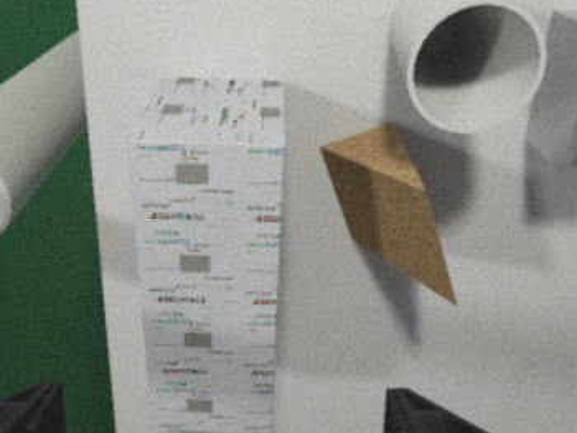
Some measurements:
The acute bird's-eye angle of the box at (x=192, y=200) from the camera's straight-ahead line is 5 deg.
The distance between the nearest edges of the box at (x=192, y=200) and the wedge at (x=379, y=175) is 3.0 cm.
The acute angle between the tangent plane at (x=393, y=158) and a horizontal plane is 90 deg.
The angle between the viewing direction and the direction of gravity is 30 deg.
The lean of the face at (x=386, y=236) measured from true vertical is 27 deg.
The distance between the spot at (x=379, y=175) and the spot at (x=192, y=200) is 12.6 cm.
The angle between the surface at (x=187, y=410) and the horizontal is 0 deg.
